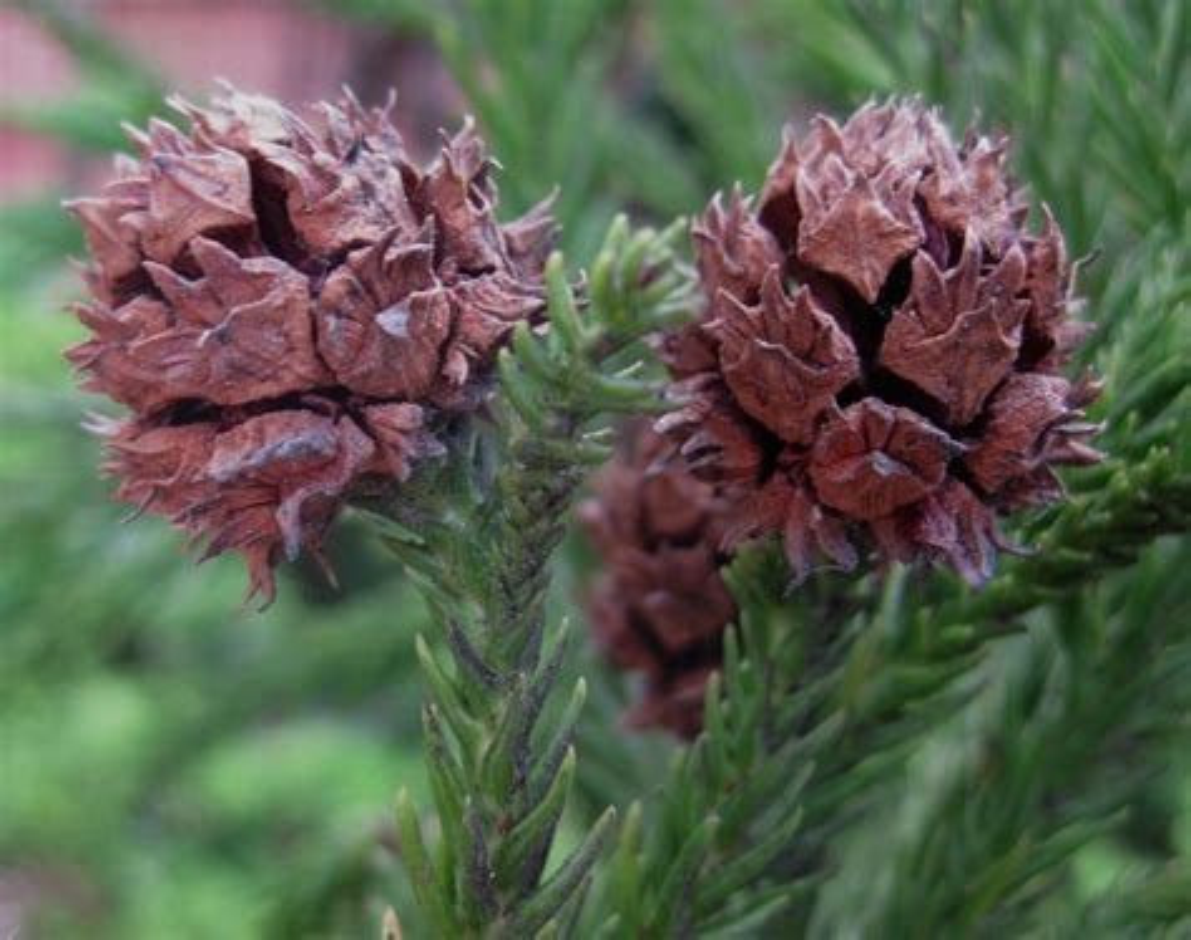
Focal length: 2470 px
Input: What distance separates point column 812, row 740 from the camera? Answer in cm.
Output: 11.6 centimetres.
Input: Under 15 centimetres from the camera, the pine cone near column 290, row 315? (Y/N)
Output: Y.
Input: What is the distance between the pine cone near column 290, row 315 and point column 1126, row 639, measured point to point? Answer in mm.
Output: 48 millimetres.
